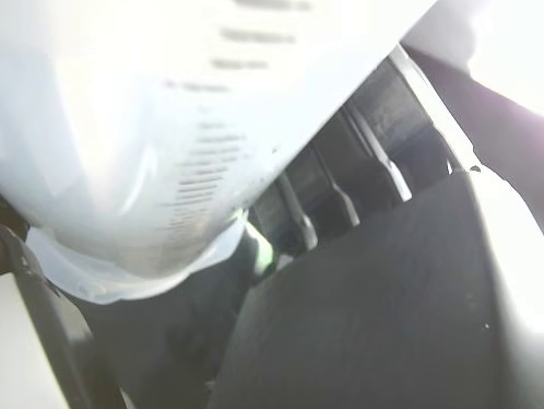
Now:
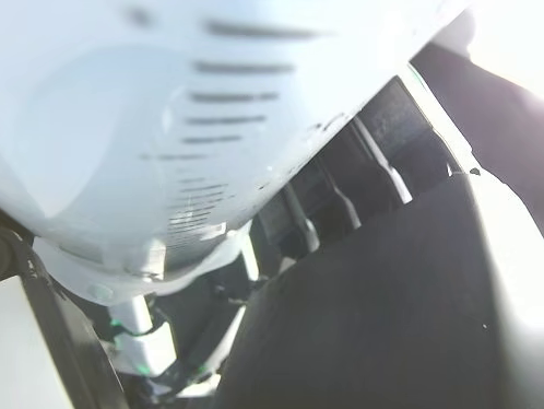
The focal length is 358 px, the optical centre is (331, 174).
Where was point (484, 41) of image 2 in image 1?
[484, 56]
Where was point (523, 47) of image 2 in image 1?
[522, 64]
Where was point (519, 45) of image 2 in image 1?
[518, 62]
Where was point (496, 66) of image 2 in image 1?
[494, 81]
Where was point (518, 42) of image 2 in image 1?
[517, 58]
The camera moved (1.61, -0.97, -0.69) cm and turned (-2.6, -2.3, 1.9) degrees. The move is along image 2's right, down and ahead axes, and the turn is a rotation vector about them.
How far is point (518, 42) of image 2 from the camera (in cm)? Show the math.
Same point in image 1: (517, 58)
Lens distortion: small
Without the rotation = (517, 58) rotated by (2.6, 2.3, -1.9) degrees = (535, 30)
Disparity in x = 535 - 518 = 17 px
Pixels from centre = 535 - 331 = 204 px
Depth = (focal length * move right - pixels from centre * move ahead) / disparity = (358 * 1.61 - 204 * (-0.69)) / 17 = (576.38 - (-140.76)) / 17 = 717.14 / 17 = 42.2 cm
